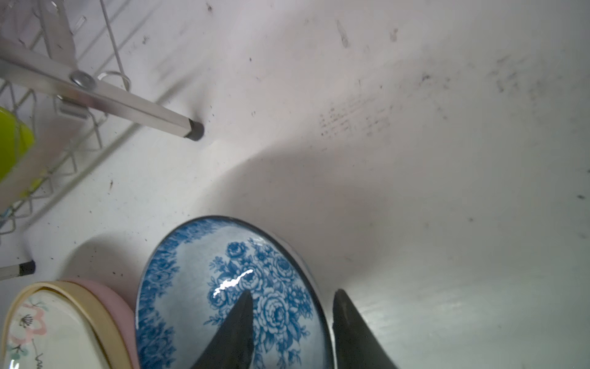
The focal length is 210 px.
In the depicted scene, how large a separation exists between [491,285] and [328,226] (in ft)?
0.302

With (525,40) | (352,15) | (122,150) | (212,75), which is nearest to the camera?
(525,40)

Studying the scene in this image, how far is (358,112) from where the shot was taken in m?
0.140

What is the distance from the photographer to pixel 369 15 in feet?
0.462

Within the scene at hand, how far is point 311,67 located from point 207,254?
145mm

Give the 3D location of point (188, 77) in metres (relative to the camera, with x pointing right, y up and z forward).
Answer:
(-0.098, 0.091, 0.193)

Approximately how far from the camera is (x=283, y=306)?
139 millimetres

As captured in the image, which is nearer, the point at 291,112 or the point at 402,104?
the point at 402,104

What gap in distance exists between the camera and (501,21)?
4.58 inches

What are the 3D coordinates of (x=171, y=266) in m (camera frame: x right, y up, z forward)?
(-0.076, -0.049, 0.129)

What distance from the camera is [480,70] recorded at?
0.119m

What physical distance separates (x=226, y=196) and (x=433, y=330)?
16.2cm

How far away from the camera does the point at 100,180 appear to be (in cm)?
23.1

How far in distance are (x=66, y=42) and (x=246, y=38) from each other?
0.370 ft

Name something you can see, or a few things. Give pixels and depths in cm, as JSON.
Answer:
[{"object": "small blue-patterned bowl", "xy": [191, 280], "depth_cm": 14.0}]

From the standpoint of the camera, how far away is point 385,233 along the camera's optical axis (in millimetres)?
131

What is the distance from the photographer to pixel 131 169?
0.704ft

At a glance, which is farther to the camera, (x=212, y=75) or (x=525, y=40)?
(x=212, y=75)
